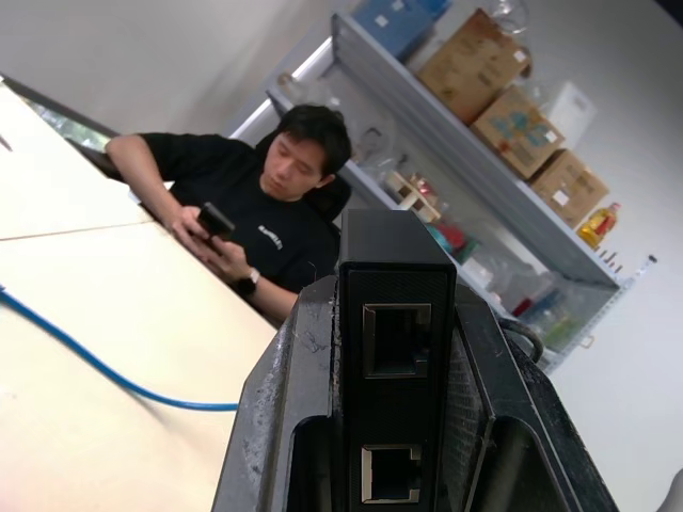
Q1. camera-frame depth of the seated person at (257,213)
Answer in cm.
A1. 105.0 centimeters

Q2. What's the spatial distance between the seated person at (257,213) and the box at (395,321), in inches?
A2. 39.7 inches

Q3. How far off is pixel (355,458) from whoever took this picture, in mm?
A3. 76 millimeters

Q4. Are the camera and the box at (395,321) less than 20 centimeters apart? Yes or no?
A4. Yes

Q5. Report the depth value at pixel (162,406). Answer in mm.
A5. 312 millimeters

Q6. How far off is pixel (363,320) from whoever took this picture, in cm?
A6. 7.2 centimeters

